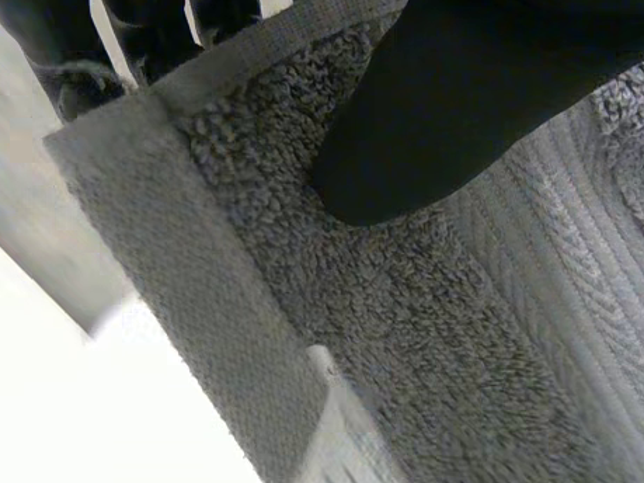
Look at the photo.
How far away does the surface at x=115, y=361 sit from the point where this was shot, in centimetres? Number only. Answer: 60.4
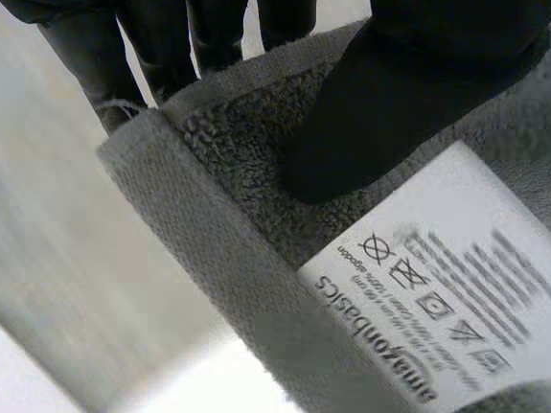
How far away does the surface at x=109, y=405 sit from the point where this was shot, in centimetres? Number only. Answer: 58.7
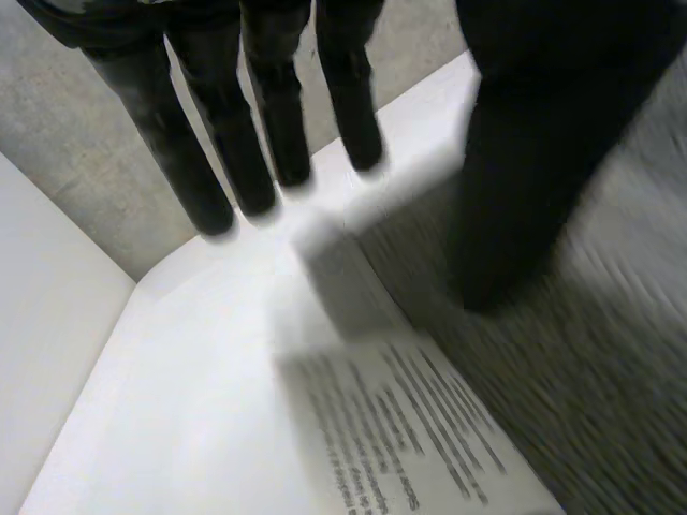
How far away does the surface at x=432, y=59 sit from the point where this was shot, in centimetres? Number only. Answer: 53.8
